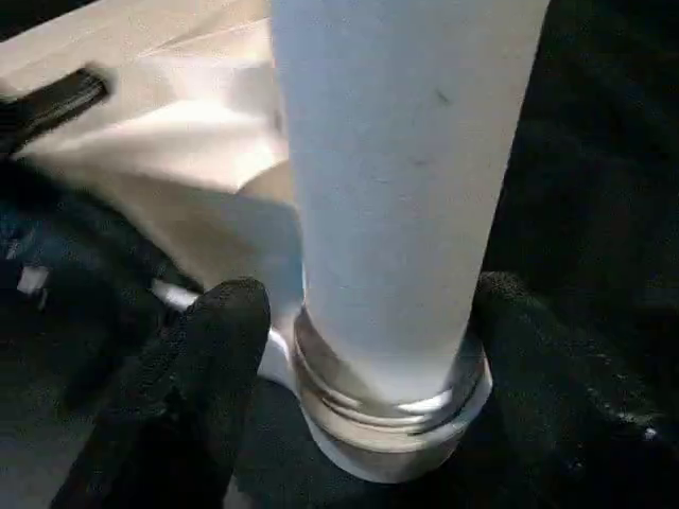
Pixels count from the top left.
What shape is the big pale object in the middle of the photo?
It is a long, straight cylinder.

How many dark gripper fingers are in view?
There are two dark gripper fingers, one on each side.

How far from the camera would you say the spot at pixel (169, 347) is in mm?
74 mm

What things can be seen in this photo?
There is a white tube standing in a metallic ring-shaped holder, two dark gripper fingers, and a pale surface behind them.

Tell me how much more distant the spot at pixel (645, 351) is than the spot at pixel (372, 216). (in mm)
73 mm

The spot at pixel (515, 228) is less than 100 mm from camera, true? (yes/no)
no

